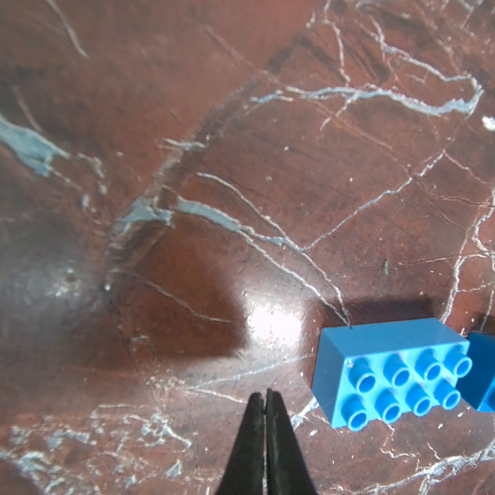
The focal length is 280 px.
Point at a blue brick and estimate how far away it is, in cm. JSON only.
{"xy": [390, 370], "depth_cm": 10.7}
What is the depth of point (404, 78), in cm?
9.7
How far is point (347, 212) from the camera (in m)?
0.106
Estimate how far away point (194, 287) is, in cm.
9.7
